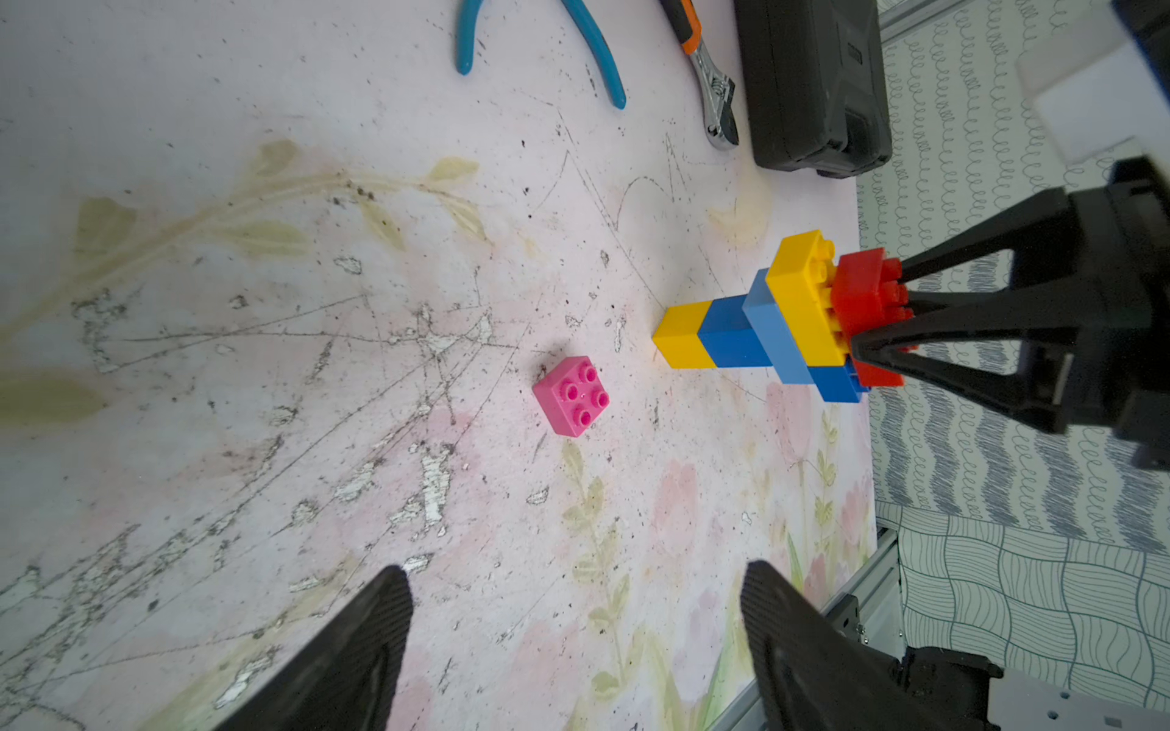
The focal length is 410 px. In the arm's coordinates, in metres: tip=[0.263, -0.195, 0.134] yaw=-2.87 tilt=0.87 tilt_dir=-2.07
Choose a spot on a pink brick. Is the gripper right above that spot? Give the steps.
Pink brick: at (572, 396)
Spot straight below the gripper: (408, 499)
Error right in the image ≈ 0.078 m
Error up in the image ≈ 0.044 m
Image right, in the arm's axes = (cos(yaw), sin(yaw)) = (cos(-2.87), sin(-2.87)) = (-0.963, -0.268)
Image up, in the arm's axes = (-sin(yaw), cos(yaw)) = (0.268, -0.963)
Move = error right × image right + error up × image up = 0.078 × (-0.963, -0.268) + 0.044 × (0.268, -0.963) = (-0.063, -0.063) m
Target = tip + move = (0.263, -0.195) + (-0.063, -0.063) = (0.200, -0.258) m
Length of the move = √((-0.063)² + (-0.063)²) = 0.089 m
Lined up (within 0.02 m)? 0.089 ≥ 0.02, so no
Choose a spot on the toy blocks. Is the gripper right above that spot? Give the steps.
Toy blocks: at (758, 328)
Spot straight below the gripper: (408, 499)
Error right in the image ≈ 0.167 m
Error up in the image ≈ 0.081 m
Image right, in the arm's axes = (cos(yaw), sin(yaw)) = (cos(-2.87), sin(-2.87)) = (-0.963, -0.268)
Image up, in the arm's axes = (-sin(yaw), cos(yaw)) = (0.268, -0.963)
Move = error right × image right + error up × image up = 0.167 × (-0.963, -0.268) + 0.081 × (0.268, -0.963) = (-0.139, -0.123) m
Target = tip + move = (0.263, -0.195) + (-0.139, -0.123) = (0.124, -0.318) m
Length of the move = √((-0.139)² + (-0.123)²) = 0.186 m
Lined up (within 0.02 m)? 0.186 ≥ 0.02, so no
